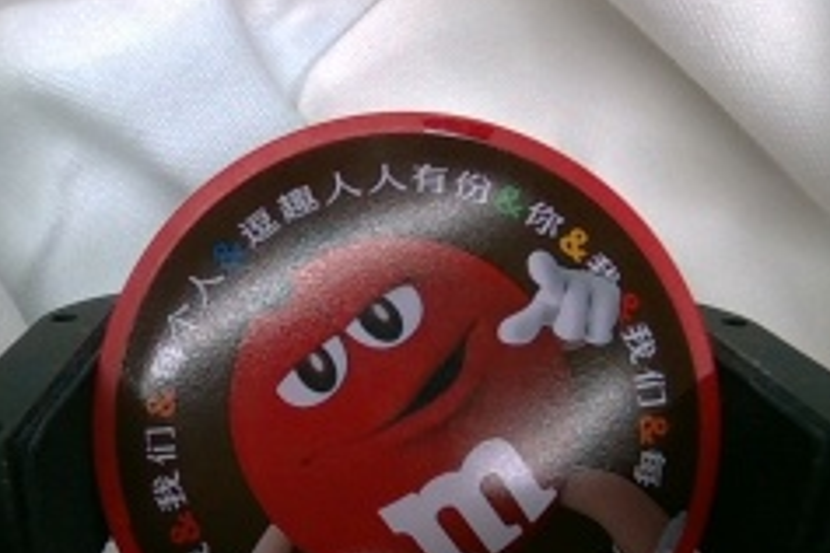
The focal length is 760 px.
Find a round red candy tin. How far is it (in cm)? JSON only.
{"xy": [404, 407], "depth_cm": 7.1}
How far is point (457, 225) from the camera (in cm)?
7.1
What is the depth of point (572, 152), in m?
0.146
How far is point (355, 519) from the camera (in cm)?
7.1
